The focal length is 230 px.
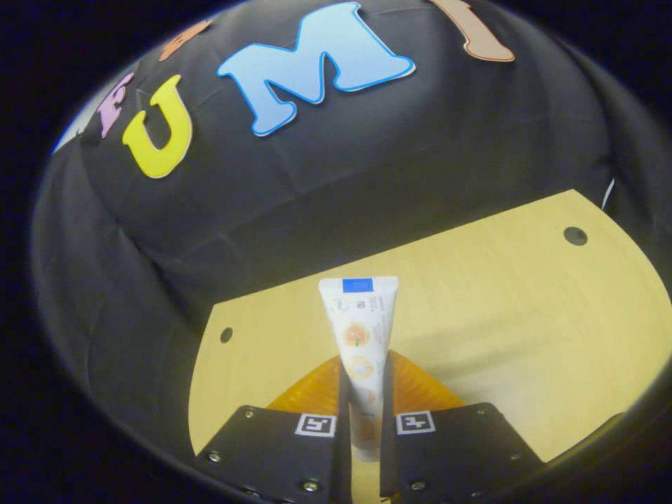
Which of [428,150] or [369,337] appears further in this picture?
[428,150]

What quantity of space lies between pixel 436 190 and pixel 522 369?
0.40m

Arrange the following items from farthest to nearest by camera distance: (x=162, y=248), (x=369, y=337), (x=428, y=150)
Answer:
(x=162, y=248) → (x=428, y=150) → (x=369, y=337)

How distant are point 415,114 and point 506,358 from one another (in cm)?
45.6

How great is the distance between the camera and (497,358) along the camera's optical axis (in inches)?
8.34

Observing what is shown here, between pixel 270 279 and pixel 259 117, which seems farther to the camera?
pixel 270 279

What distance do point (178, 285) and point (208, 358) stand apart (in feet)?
1.38

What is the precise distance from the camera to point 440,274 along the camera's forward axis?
1.197 feet

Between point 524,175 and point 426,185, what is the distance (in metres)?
0.26

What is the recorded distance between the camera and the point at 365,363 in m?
0.11

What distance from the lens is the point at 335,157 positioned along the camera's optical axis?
40.4 centimetres

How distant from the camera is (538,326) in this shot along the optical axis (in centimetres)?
20.8

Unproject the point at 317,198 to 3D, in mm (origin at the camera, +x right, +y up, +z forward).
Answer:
(-39, 127, 467)

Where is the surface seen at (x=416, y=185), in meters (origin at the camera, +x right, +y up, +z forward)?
(0.157, 0.155, 0.424)

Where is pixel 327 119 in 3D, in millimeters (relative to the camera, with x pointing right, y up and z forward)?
(-22, 275, 357)

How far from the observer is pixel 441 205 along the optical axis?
44.8 cm

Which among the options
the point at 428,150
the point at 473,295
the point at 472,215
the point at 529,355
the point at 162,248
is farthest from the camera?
the point at 162,248

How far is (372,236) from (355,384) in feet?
1.42

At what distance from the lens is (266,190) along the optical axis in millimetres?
464

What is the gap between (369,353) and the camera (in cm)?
10.9

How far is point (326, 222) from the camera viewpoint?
50.4 cm

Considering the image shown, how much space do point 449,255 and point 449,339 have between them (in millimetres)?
185

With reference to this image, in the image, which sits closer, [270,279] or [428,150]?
[428,150]
